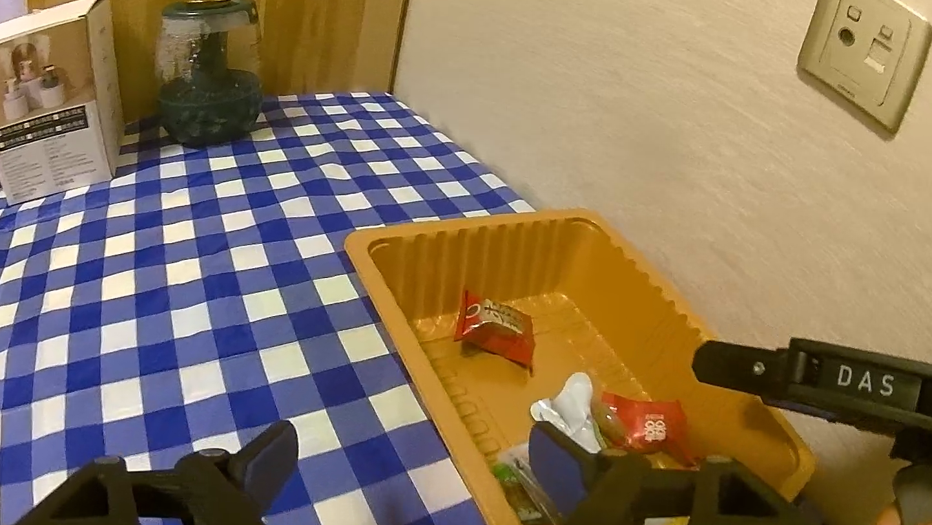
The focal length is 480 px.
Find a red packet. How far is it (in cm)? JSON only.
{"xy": [496, 330], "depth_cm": 31.5}
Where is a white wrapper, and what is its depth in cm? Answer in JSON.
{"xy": [567, 407], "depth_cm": 27.5}
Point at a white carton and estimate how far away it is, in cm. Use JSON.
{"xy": [50, 103], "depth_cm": 33.3}
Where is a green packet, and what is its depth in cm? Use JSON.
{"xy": [518, 485], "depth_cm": 24.2}
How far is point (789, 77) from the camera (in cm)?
22.5
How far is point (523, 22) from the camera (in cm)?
43.2
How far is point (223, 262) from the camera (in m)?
0.360
